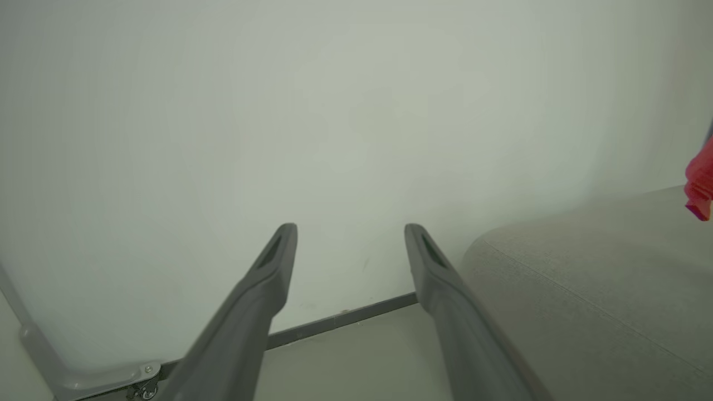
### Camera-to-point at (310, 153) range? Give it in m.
Depth: 0.625 m.

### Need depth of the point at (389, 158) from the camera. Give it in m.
Approximately 0.696 m.

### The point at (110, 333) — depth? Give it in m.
About 0.584 m.

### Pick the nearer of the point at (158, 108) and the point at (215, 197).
It's the point at (158, 108).

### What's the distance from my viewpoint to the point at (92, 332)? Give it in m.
The point at (92, 332) sits about 0.569 m away.

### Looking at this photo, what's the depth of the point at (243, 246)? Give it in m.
Estimated at 0.638 m.

